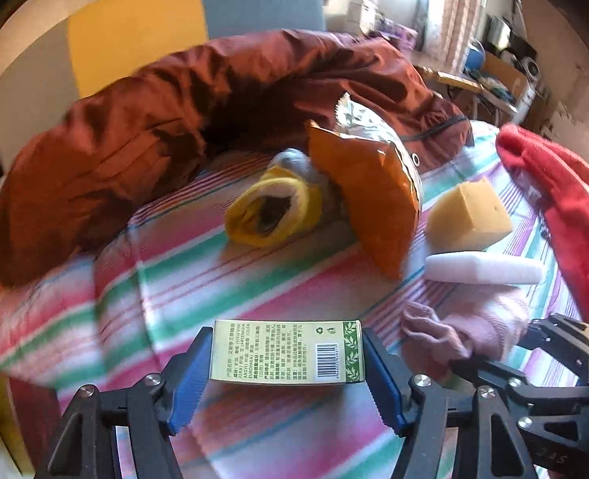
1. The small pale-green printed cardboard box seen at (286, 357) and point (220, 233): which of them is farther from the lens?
Point (220, 233)
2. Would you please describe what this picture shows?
Black gripper fingers with blue pads are around a small pale-green printed box above a striped cloth, with an orange wrapper, a yellow block, a white rounded object and some crumpled fabric nearby.
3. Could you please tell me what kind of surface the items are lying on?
A colourful striped cloth
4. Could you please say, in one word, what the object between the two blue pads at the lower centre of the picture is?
Box
